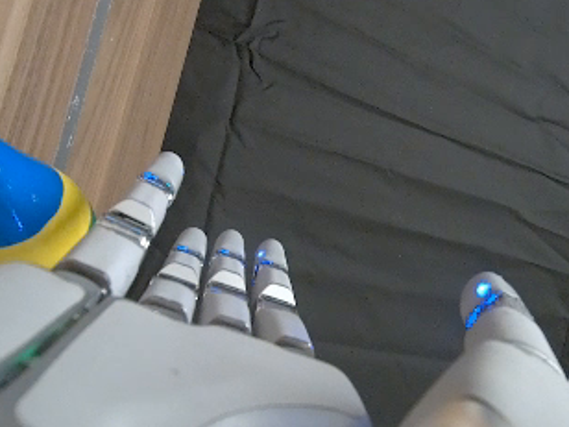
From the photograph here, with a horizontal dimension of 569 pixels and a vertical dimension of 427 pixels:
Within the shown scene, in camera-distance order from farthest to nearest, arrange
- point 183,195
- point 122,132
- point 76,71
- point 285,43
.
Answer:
point 285,43, point 183,195, point 122,132, point 76,71

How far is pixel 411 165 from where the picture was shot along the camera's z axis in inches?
28.18

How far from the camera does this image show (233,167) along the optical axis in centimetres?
63.5

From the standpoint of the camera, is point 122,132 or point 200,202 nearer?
point 122,132

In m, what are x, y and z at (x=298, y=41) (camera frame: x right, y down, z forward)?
(0.024, -0.256, 0.669)

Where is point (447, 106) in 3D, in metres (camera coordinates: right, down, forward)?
(0.300, -0.180, 0.736)

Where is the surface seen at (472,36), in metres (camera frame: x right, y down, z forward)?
(0.350, -0.304, 0.750)

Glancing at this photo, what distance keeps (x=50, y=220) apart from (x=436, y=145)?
0.680m

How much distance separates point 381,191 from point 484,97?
27.0 cm

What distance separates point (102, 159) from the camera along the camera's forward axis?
343mm

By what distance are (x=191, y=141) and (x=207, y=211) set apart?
0.098 m

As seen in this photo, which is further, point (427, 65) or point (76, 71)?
point (427, 65)

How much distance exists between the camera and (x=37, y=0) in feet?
0.685

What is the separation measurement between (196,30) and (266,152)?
19.4 cm

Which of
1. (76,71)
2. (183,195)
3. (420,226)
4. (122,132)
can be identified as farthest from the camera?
(420,226)

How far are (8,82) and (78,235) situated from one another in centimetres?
8.0

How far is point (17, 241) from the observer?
16.5 cm

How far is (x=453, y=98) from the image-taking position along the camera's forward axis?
29.07 inches

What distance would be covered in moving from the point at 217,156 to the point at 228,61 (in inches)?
5.28

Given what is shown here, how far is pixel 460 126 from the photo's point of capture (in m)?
0.740

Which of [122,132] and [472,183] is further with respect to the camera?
[472,183]

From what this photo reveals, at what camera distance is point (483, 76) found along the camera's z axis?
75.3cm

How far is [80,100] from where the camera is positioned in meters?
0.278
